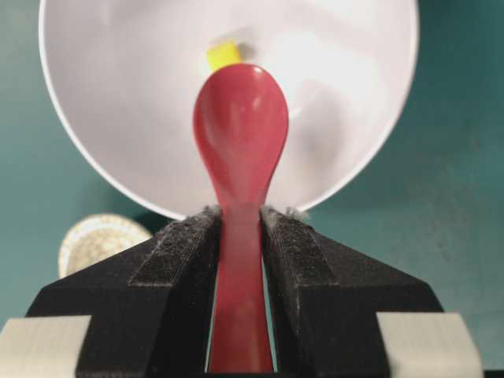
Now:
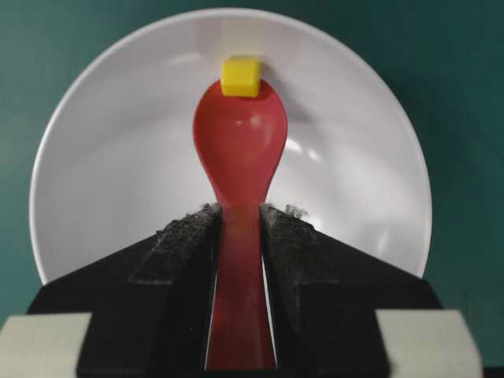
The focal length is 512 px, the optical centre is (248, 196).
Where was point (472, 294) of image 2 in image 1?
[491, 92]
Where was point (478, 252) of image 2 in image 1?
[500, 46]
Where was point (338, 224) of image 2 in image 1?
[350, 19]
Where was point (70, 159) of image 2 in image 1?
out of view
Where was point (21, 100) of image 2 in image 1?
out of view
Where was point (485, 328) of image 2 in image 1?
[501, 125]
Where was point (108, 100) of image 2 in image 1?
out of view
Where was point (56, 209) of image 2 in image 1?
[66, 11]
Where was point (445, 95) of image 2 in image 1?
out of view
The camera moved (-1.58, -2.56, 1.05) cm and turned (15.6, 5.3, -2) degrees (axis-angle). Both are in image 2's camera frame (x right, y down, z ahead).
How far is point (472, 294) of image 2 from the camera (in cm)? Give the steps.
Match in image 1: (491, 92)
Lens distortion: small
With the camera's turn undone = (491, 92) rotated by (-15.6, -5.3, 2) degrees = (433, 241)
Disparity in y = 241 - 294 = -53 px
Pixels from centre = 241 - 196 = 45 px
Depth = (focal length · move down - pixels from centre · move ahead) / disparity = (512 · (-2.56) - 45 · 1.05) / (-53) = (-1310.72 - 47.25) / (-53) = -1357.97 / (-53) = 25.6 cm
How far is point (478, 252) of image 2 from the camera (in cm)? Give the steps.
Match in image 1: (500, 46)
Lens distortion: small
With the camera's turn undone = (500, 46) rotated by (-15.6, -5.3, 2) degrees = (438, 200)
Disparity in y = 200 - 252 = -52 px
Pixels from centre = 200 - 196 = 4 px
Depth = (focal length · move down - pixels from centre · move ahead) / disparity = (512 · (-2.56) - 4 · 1.05) / (-52) = (-1310.72 - 4.2) / (-52) = -1314.92 / (-52) = 25.3 cm
